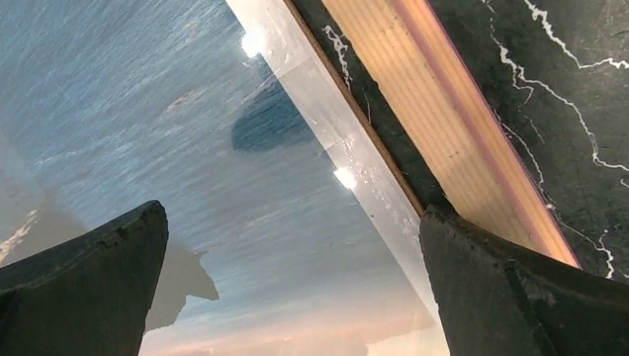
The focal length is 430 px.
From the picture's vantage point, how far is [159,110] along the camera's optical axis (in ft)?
0.535

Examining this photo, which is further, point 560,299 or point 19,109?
point 19,109

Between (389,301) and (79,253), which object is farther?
(389,301)

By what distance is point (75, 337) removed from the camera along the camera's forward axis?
0.292 feet

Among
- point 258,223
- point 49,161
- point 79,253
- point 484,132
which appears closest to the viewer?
point 79,253

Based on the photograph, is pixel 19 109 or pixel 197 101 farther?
pixel 19 109

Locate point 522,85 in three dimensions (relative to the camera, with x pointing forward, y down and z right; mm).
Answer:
(124, -27, 60)

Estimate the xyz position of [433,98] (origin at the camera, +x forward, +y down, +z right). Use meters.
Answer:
(0.125, -0.023, 0.035)

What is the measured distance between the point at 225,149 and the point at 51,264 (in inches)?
3.26

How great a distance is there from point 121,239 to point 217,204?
0.225 ft

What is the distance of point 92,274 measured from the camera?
0.312ft

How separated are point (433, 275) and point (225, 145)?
0.087 meters

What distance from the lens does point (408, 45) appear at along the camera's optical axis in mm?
120

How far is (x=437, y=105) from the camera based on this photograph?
0.125m

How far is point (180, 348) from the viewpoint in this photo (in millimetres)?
240

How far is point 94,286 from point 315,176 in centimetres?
8.3

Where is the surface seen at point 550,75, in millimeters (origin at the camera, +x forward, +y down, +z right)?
(120, -29, 66)

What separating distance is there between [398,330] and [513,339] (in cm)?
9.8

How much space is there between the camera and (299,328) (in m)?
0.201

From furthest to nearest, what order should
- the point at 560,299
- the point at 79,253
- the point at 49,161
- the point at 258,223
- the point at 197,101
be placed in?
1. the point at 49,161
2. the point at 258,223
3. the point at 197,101
4. the point at 79,253
5. the point at 560,299

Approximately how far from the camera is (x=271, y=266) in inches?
7.33

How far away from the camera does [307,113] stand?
5.72 inches
